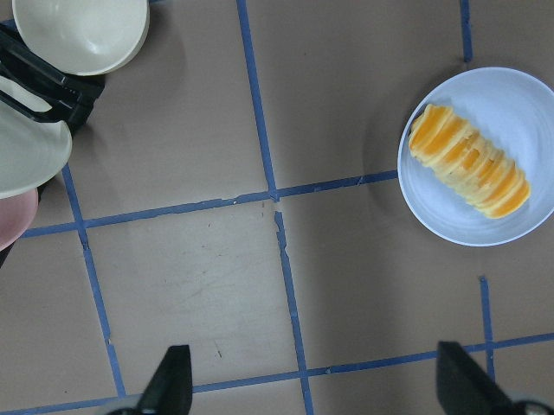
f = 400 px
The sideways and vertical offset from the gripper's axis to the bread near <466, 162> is 18.5 cm right and 7.7 cm up.
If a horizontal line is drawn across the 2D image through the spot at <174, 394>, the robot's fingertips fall above it.
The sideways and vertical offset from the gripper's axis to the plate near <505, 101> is 24.3 cm right and 14.6 cm up.
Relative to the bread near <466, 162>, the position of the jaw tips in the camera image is lower.
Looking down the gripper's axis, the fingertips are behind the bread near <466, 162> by 28.0 cm.
